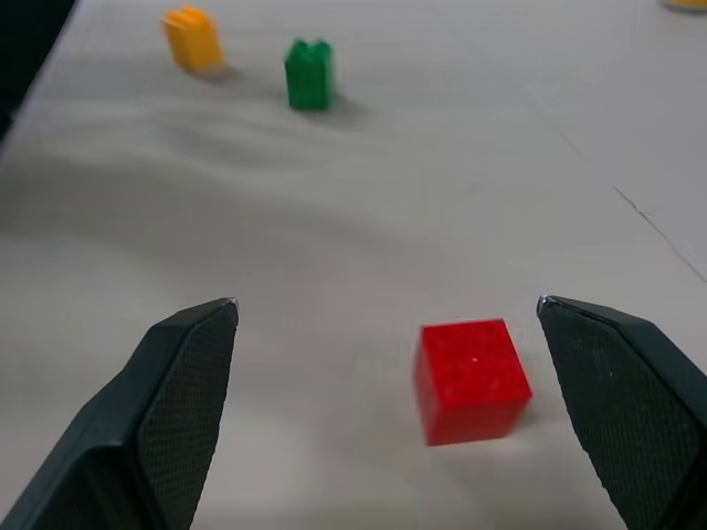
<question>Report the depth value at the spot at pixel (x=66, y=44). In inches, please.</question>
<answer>Roughly 15.8 inches.</answer>
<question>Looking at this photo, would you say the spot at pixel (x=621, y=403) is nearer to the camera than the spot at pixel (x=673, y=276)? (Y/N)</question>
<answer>Y.</answer>
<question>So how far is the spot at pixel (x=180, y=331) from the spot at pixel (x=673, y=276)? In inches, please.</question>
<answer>Roughly 8.5 inches.</answer>
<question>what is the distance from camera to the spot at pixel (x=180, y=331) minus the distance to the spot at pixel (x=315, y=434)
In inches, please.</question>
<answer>Roughly -3.0 inches.</answer>
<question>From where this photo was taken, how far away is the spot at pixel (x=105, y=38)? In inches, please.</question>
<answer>Roughly 16.1 inches.</answer>
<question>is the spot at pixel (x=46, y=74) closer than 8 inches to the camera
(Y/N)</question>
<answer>N.</answer>
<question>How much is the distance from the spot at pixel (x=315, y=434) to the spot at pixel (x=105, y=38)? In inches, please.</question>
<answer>Roughly 17.1 inches.</answer>
